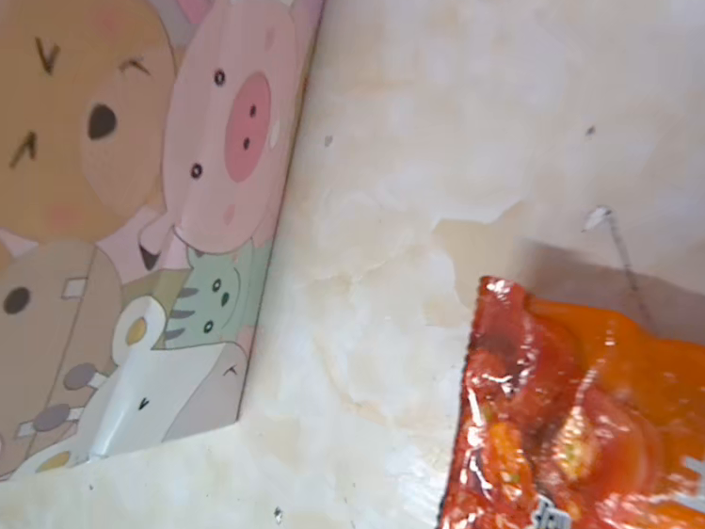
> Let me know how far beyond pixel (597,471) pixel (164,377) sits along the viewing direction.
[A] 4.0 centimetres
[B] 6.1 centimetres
[B]
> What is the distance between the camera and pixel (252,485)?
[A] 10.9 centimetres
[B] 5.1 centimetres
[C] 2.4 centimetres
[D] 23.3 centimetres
[D]
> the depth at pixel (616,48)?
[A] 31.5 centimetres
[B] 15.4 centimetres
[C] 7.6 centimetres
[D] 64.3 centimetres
[B]
